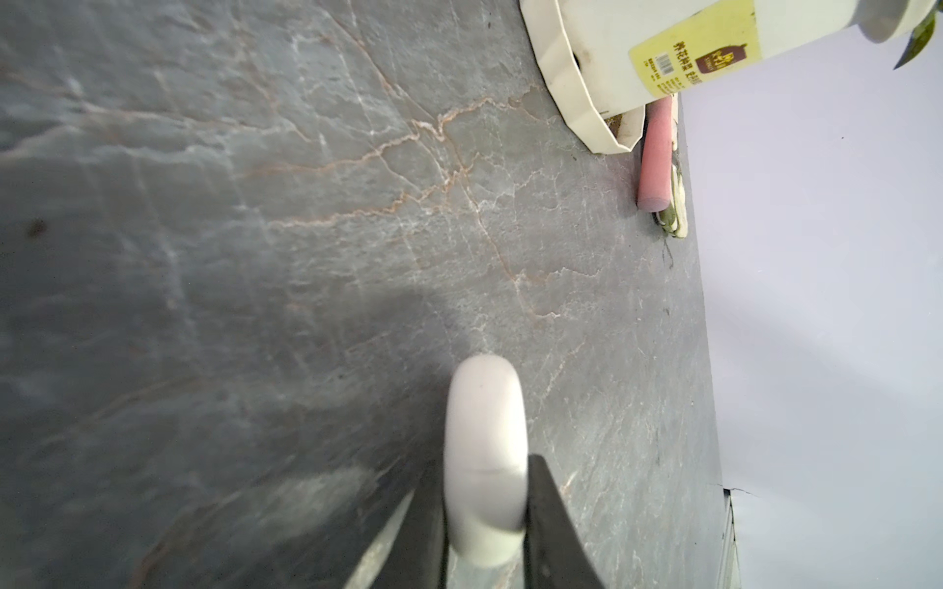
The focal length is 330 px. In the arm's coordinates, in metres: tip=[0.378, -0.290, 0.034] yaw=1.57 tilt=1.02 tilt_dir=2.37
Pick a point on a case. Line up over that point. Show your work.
Case: at (485, 448)
Spot straight below the gripper: (433, 464)
Error right in the picture ≈ -0.014 m (measured in the arm's xy plane; from this camera angle, the point appears right of the landing spot)
Error up in the picture ≈ 0.013 m
Picture right, in the arm's axes = (cos(yaw), sin(yaw)) = (cos(1.57), sin(1.57)) = (0.001, 1.000)
Picture up, in the arm's axes = (-sin(yaw), cos(yaw)) = (-1.000, 0.001)
Move = error right × picture right + error up × picture up = -0.014 × (0.001, 1.000) + 0.013 × (-1.000, 0.001) = (-0.013, -0.014) m
Goal = tip + move = (0.378, -0.290) + (-0.013, -0.014) = (0.365, -0.304) m
Distance to move = √((-0.013)² + (-0.014)²) = 0.019 m
Lined up to begin with (within 0.02 m)? 0.019 < 0.02, so yes
